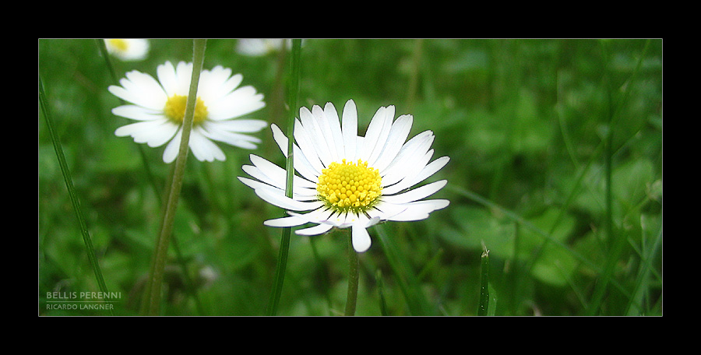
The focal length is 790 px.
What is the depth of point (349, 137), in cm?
9.9
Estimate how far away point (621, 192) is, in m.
0.135
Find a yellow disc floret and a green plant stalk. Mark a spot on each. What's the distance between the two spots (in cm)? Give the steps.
Yellow disc floret: at (350, 186), depth ≈ 9.3 cm
Green plant stalk: at (174, 188), depth ≈ 9.6 cm
Offset in the image plane ≈ 2.1 cm
Depth offset = 9.6 − 9.3 = 0.3 cm
Distance = √(offset in the image plane² + depth offset²) = √(2.1² + 0.3²) = 2.1 cm
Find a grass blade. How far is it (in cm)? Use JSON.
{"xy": [290, 172], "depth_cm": 9.0}
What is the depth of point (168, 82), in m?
0.112
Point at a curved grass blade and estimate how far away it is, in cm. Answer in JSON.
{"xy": [72, 191], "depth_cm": 9.7}
